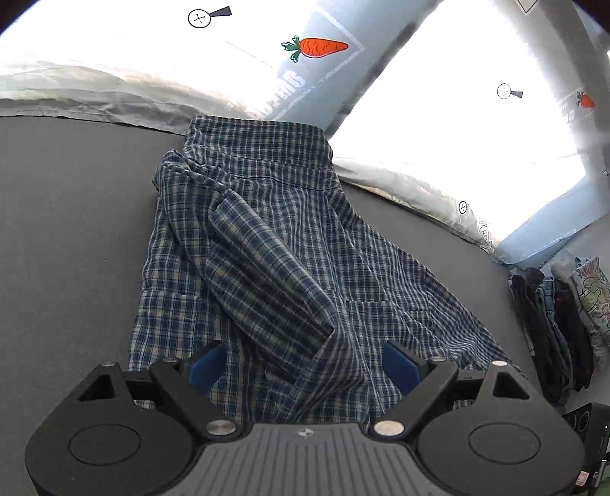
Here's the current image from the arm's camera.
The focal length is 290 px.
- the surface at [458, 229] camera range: 523 mm
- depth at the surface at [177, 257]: 189 mm
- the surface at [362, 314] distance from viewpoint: 260 mm
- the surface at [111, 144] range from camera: 224 mm
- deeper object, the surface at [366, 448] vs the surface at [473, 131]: the surface at [473, 131]
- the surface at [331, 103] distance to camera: 334 mm
